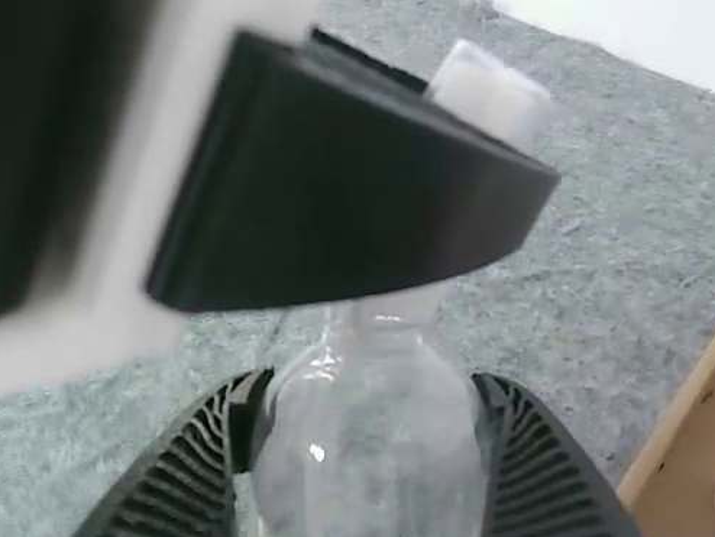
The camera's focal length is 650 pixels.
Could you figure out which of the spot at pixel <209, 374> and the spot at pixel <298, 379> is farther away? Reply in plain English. The spot at pixel <209, 374>, by depth.
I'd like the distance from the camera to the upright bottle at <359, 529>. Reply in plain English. About 11.7 centimetres from the camera.
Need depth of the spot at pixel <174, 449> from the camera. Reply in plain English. Its depth is about 10.3 centimetres.
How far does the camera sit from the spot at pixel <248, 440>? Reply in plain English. Somewhere near 11.7 centimetres.
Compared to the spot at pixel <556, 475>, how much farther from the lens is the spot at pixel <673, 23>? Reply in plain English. It's 28.2 centimetres deeper.
